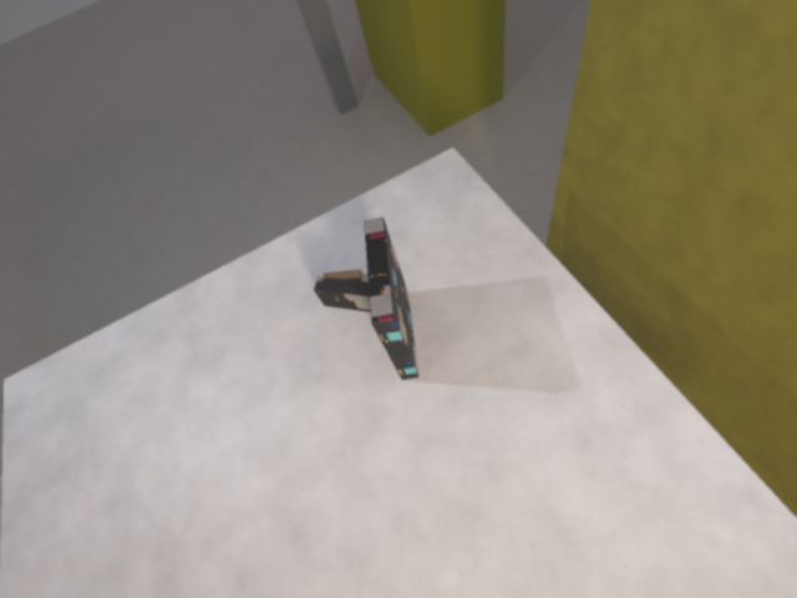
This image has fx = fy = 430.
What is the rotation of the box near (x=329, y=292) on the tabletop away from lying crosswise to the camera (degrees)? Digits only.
14
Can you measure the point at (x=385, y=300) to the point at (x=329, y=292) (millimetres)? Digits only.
189
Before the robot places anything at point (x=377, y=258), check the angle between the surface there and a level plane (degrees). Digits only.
0
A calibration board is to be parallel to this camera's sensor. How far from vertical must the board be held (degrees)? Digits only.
59
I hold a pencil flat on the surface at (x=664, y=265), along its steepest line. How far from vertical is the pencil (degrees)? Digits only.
0
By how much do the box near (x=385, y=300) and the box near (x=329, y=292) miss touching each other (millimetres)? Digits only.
16
